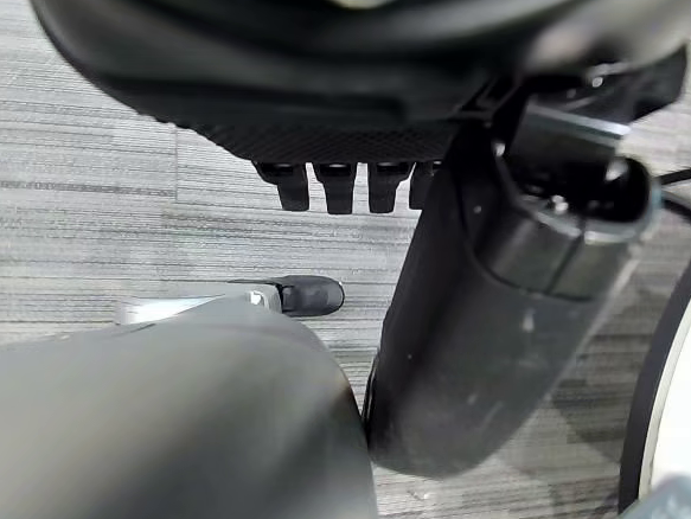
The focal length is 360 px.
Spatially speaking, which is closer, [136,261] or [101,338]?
[101,338]

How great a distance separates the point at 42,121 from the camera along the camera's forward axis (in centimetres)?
55.8

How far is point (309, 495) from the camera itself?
8.3cm

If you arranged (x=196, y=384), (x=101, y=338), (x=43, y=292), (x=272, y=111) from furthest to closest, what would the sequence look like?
(x=43, y=292) → (x=101, y=338) → (x=196, y=384) → (x=272, y=111)

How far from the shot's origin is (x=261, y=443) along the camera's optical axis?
92 mm

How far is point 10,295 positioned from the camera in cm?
54.7

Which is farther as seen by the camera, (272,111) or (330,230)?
(330,230)

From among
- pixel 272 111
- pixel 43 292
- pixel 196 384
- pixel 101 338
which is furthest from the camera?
pixel 43 292

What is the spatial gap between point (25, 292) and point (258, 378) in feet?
2.041

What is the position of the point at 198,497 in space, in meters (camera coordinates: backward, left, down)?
(-0.080, 0.032, 0.052)

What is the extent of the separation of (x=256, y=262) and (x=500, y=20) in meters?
0.560

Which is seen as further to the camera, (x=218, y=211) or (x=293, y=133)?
(x=218, y=211)

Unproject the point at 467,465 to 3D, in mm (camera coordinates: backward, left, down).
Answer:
(-71, -25, 42)

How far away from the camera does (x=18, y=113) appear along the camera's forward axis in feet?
1.819

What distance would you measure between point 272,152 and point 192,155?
559 millimetres

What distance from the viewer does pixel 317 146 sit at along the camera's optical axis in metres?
0.077

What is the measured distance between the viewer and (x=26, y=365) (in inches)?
4.62

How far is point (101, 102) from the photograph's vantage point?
1.870ft

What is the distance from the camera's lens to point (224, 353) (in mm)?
120

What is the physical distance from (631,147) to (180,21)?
0.846m

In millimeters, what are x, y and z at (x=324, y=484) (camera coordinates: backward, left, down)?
(-85, 5, 54)

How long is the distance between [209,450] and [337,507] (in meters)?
0.035
